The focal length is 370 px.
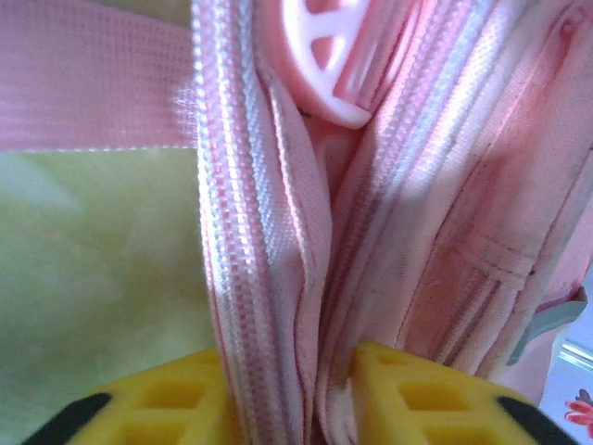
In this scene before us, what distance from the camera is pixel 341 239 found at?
0.289 ft

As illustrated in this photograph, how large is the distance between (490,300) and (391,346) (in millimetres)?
31

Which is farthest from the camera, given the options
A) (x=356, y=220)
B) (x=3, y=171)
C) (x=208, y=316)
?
(x=208, y=316)

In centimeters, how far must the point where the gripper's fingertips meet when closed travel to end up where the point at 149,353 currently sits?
4.2

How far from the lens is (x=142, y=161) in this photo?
0.080 meters

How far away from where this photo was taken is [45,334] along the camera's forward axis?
77 millimetres

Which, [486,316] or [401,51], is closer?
[401,51]

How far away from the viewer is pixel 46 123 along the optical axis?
6.2 centimetres

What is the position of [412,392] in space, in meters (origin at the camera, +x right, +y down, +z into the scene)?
(0.023, 0.033, 0.070)

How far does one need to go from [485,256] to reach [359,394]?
0.164ft

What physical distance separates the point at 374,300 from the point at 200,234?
49 millimetres

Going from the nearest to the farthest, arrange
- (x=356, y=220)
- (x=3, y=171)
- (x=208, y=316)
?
1. (x=3, y=171)
2. (x=356, y=220)
3. (x=208, y=316)

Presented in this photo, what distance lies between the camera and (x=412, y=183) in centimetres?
8.3

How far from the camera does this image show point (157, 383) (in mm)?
70

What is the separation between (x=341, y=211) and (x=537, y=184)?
48 mm

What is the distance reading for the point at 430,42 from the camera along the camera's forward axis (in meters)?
0.073

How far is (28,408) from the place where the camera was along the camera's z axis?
80mm

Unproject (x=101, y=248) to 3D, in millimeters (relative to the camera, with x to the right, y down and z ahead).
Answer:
(-43, 6, 80)

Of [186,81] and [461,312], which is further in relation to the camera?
[461,312]

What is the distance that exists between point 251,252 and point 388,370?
0.037m

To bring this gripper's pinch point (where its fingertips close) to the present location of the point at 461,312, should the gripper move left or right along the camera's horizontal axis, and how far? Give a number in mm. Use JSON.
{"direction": "right", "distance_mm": 45}

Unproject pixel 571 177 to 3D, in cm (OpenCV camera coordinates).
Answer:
(6.5, -1.1, 8.5)

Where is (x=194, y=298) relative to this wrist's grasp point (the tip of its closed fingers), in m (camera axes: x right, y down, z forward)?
(-0.031, -0.008, 0.010)

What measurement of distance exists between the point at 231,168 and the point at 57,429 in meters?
0.048

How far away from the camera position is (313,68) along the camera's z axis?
0.218 feet
